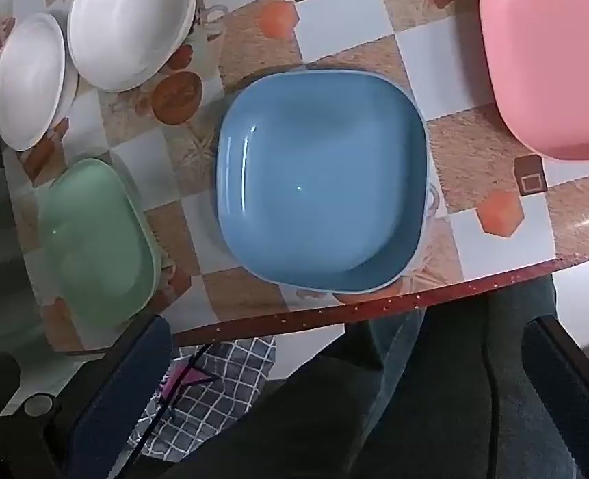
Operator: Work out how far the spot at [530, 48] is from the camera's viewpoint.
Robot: The camera is 204 mm from the spot at [530, 48].
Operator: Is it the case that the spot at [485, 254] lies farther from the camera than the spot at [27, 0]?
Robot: nope
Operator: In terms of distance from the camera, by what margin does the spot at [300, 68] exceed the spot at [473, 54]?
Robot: It's 39 mm farther away.
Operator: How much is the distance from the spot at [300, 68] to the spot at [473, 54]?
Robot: Roughly 117 mm in a straight line.
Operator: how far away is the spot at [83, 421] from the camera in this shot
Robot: That's 74 mm.
